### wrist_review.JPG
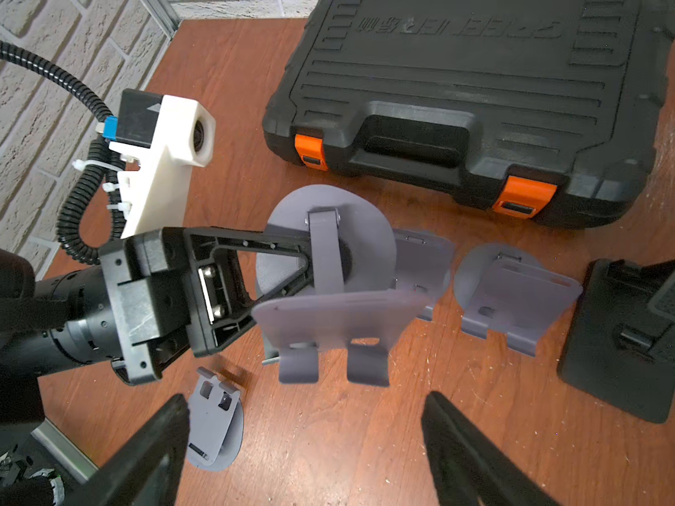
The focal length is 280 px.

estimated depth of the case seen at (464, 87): 29.6 centimetres
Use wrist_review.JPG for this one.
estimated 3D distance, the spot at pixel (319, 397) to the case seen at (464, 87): 33.5 centimetres
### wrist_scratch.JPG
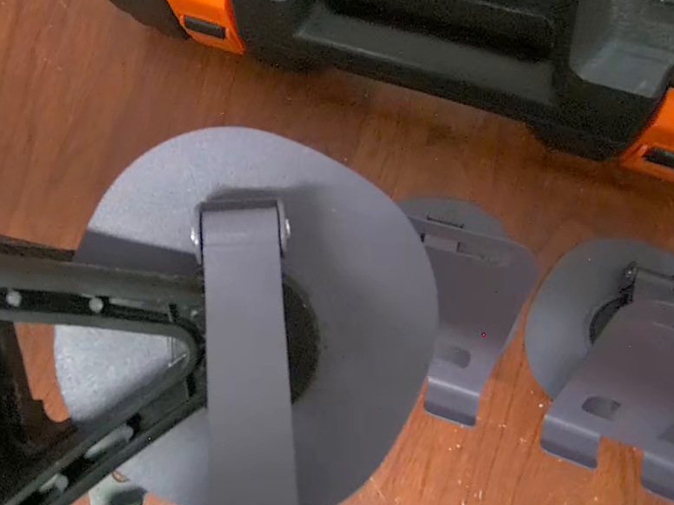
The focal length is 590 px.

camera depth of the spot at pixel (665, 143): 25.4 centimetres
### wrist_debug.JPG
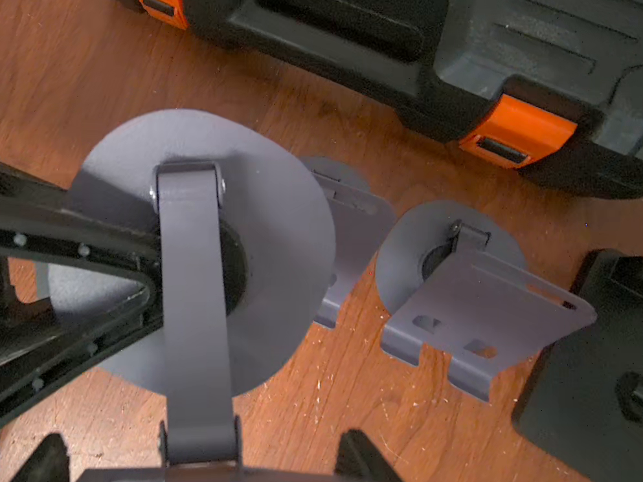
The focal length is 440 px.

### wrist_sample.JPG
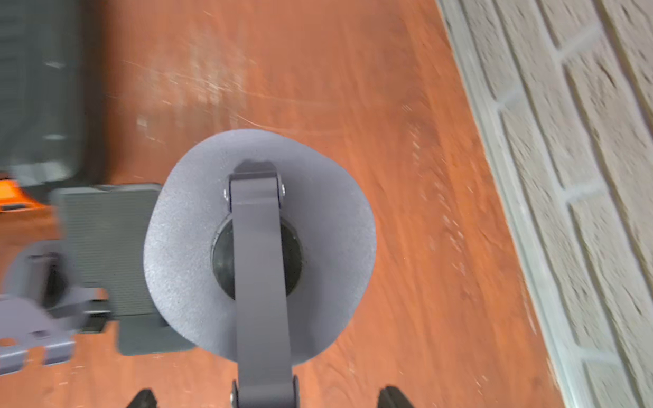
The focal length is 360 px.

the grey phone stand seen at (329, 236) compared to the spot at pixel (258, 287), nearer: The spot at pixel (258, 287)
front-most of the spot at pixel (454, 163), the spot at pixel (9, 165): The spot at pixel (9, 165)
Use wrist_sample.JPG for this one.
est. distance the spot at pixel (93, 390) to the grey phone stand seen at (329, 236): 27.8 centimetres
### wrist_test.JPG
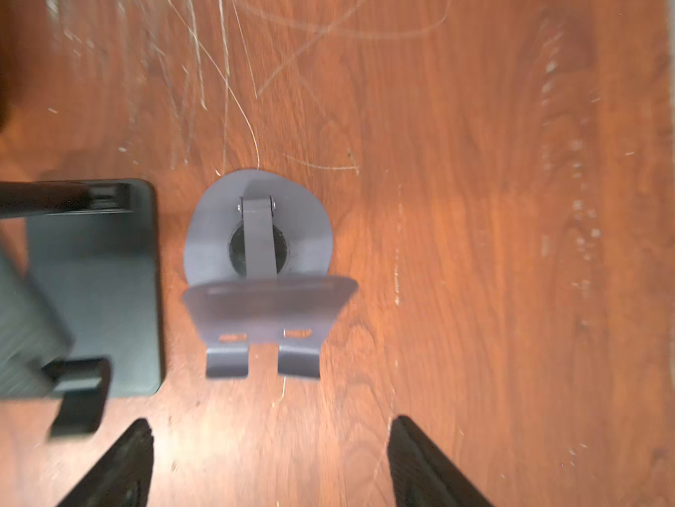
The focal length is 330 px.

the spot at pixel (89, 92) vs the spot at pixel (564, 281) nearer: The spot at pixel (89, 92)
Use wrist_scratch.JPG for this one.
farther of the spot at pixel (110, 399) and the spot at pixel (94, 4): The spot at pixel (94, 4)
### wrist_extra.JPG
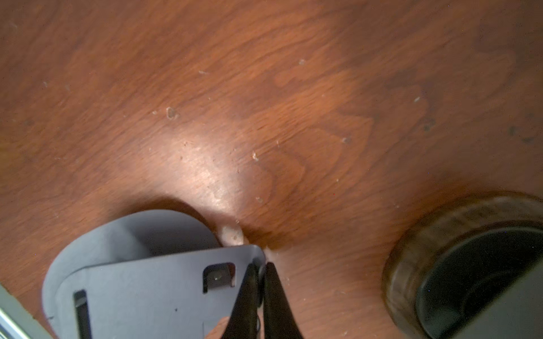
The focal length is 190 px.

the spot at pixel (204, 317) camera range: 9.6 centimetres
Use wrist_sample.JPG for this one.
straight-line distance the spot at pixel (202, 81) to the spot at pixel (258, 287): 32.2 centimetres
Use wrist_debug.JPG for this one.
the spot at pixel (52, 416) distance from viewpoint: 25.7 centimetres
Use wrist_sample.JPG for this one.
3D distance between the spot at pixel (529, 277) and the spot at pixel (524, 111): 15.6 centimetres
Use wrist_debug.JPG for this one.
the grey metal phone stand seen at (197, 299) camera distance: 10.2 centimetres
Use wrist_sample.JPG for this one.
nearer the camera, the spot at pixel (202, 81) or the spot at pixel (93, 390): The spot at pixel (93, 390)
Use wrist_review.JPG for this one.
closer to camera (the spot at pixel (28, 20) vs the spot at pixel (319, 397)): The spot at pixel (319, 397)
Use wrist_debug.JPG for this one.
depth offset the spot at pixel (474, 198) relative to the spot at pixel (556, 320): 8.5 centimetres
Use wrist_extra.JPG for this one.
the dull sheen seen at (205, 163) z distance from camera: 9.4 centimetres
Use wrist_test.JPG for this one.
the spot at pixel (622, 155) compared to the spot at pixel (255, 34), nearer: The spot at pixel (255, 34)
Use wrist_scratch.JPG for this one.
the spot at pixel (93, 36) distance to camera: 34.6 centimetres
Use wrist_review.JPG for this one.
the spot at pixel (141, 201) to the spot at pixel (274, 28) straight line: 49.3 centimetres
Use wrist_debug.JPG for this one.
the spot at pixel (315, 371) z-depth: 28.4 centimetres
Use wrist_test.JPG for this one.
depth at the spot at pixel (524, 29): 21.2 centimetres
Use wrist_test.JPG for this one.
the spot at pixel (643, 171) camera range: 23.6 centimetres
